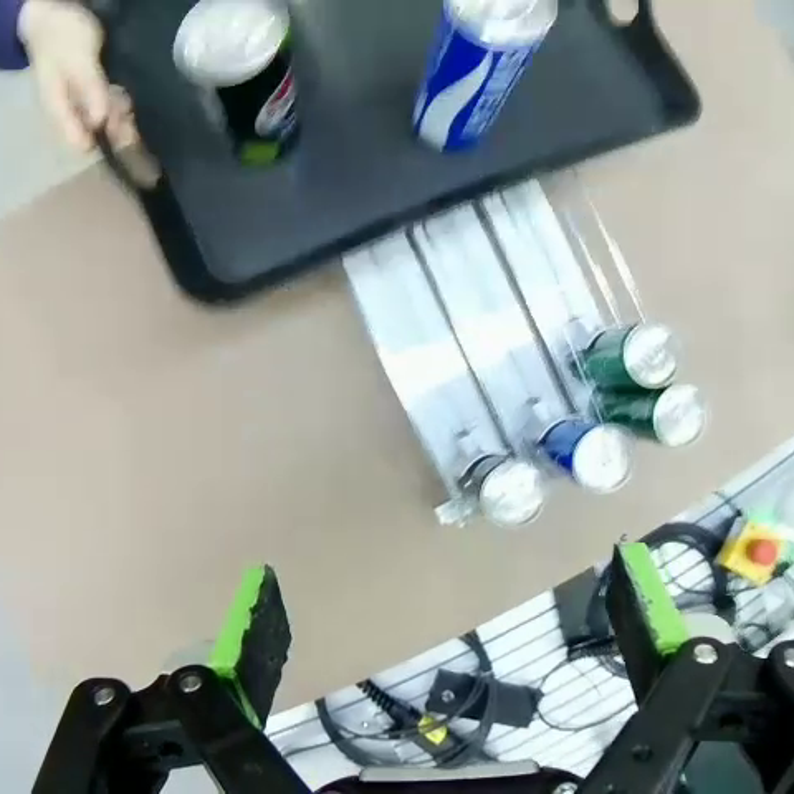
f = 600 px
Query: Determine whether the green can at column 670, row 417 is narrower than 0.08 m. Format: JSON
Result: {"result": true}
Query: Quick one: the tray or the green can at column 670, row 417, which is farther out from the camera? Format: JSON
Result: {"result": "tray"}
Query: Compute the norm of the vector from the green can at column 670, row 417 to the tray at column 604, row 86. (in metres) Format: JSON
Result: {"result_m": 0.344}
